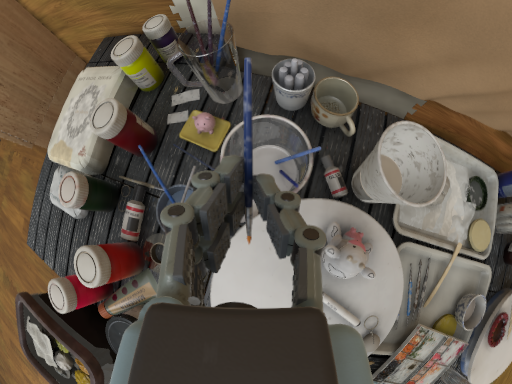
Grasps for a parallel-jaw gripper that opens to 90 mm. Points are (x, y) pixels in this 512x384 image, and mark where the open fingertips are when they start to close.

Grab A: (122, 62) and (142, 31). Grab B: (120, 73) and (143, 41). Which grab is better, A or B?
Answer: B

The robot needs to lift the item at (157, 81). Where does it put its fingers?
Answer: [[115, 71], [148, 42]]

